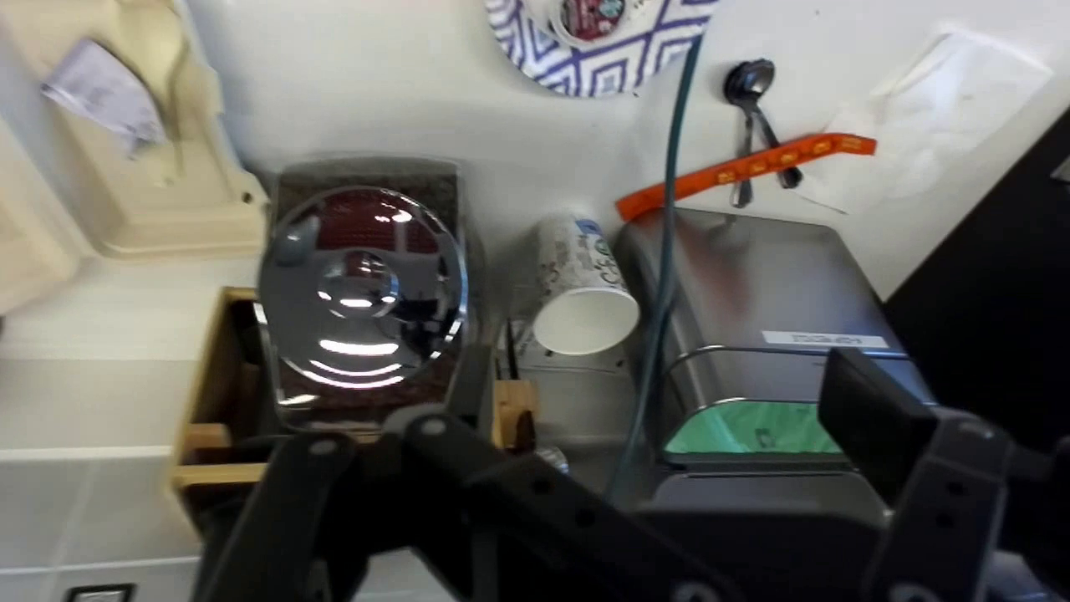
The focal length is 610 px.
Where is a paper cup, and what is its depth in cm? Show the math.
Location: (588, 312)
Edges: (584, 353), (591, 221)
Apparent size = √((591 - 584)² + (353 - 221)²) = 132 px
Actual size ≈ 11.5 cm
Depth = focal length · actual size / apparent size = 610 · 11.5 / 132 = 53.1 cm
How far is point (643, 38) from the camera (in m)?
0.398
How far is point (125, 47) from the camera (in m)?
0.349
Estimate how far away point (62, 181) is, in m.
0.393
